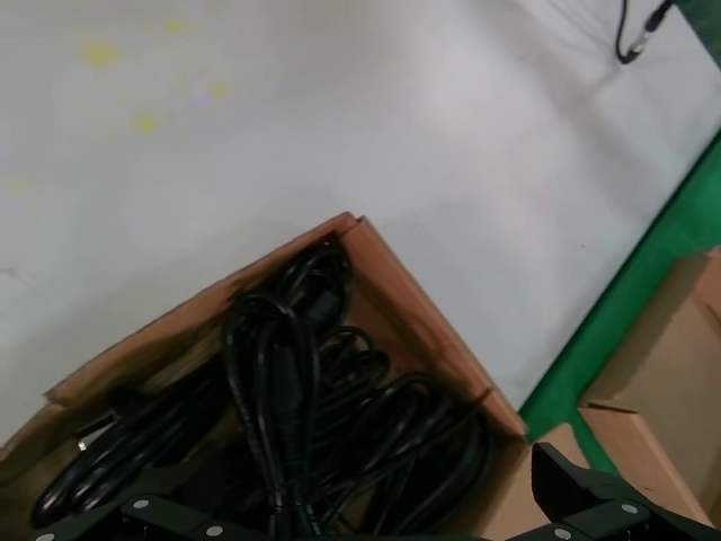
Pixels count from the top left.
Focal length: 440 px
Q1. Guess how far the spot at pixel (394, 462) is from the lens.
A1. Maybe 0.243 meters.

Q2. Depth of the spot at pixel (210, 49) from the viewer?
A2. 0.322 meters or so.

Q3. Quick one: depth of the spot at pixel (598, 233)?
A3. Close to 0.470 meters.

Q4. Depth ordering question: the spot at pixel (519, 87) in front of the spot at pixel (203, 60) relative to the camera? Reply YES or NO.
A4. NO

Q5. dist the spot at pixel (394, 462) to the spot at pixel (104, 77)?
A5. ~0.297 meters

